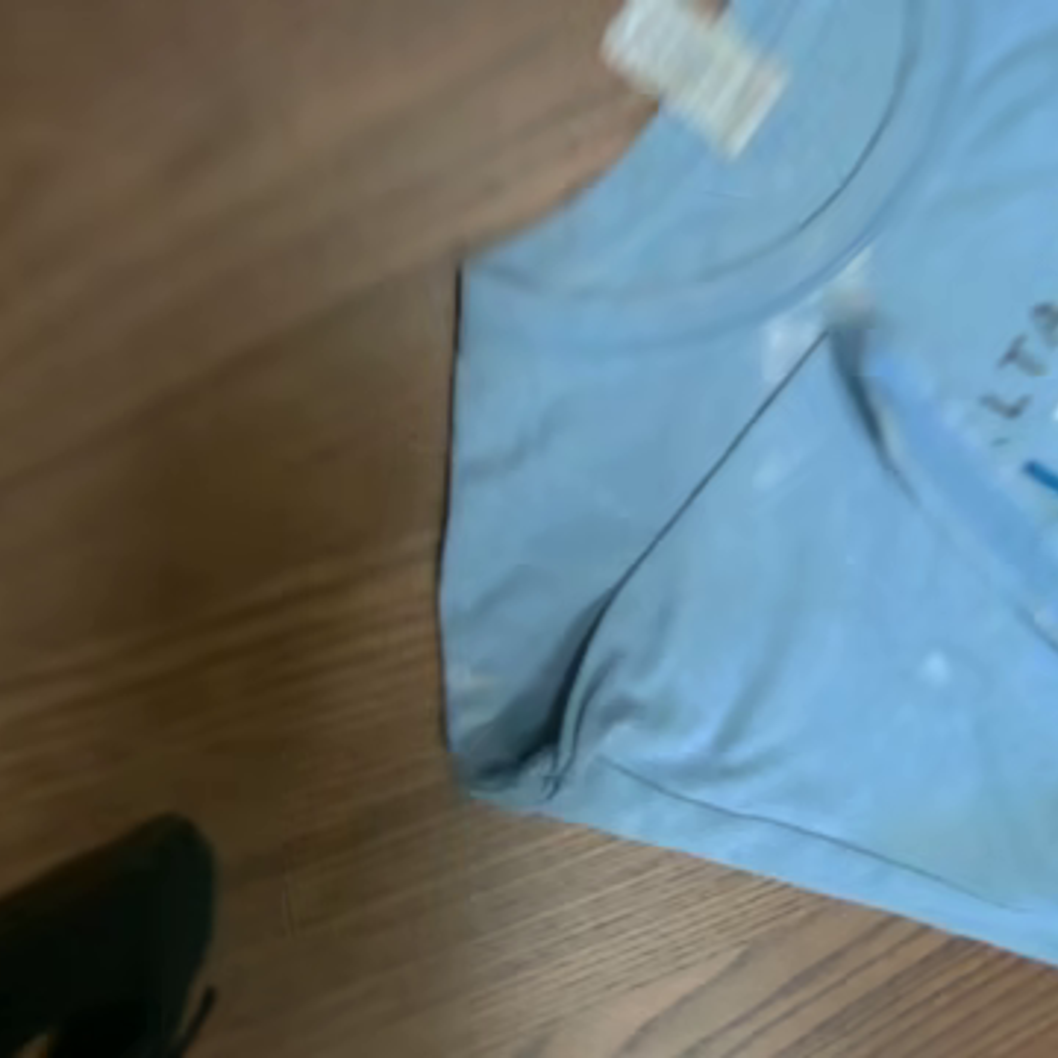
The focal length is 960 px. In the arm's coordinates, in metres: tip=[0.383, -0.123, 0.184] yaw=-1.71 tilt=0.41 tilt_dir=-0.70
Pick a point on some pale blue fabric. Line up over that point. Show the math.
Pale blue fabric: at (871, 618)
Spot straight below the gripper: (510, 576)
Gap right in the image: about 0.114 m
Gap up in the image: about -0.016 m
Image right, in the arm's axes = (cos(yaw), sin(yaw)) = (cos(-1.71), sin(-1.71)) = (-0.139, -0.990)
Image up, in the arm's axes = (-sin(yaw), cos(yaw)) = (0.990, -0.139)
Move = gap right * image right + gap up * image up = 0.114 * (-0.139, -0.990) + (-0.016) * (0.990, -0.139) = (-0.032, -0.111) m
Goal = tip + move = (0.383, -0.123) + (-0.032, -0.111) = (0.351, -0.234) m
Distance to move = sqrt((-0.032)^2 + (-0.111)^2) = 0.116 m
Lined up before the move (within 0.02 m)? 0.116 >= 0.02, so no
